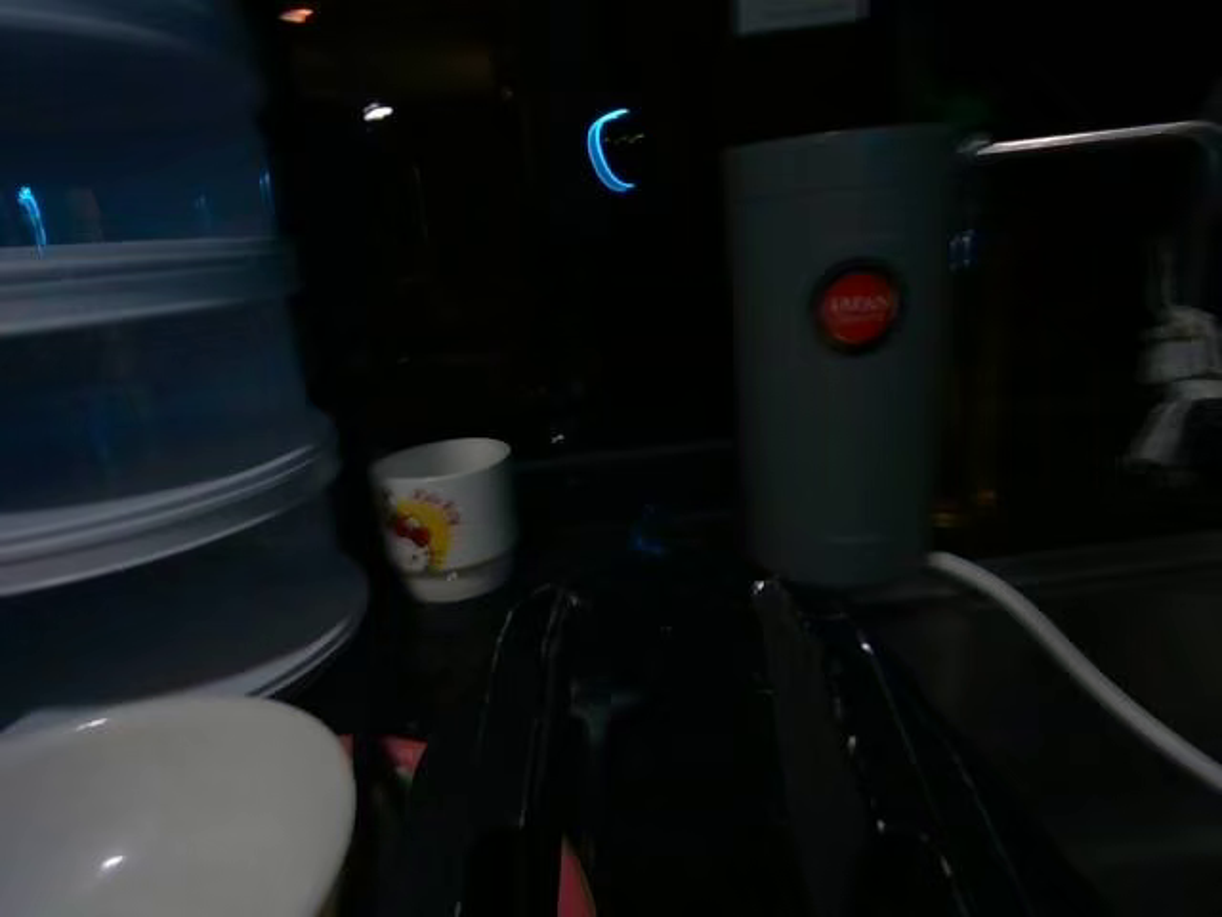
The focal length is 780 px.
The breadth of the white cup at (443,491) is about 7.7cm.
Comparing the white cup at (443,491) with the bowl at (163,807), the object at greater depth is the white cup.
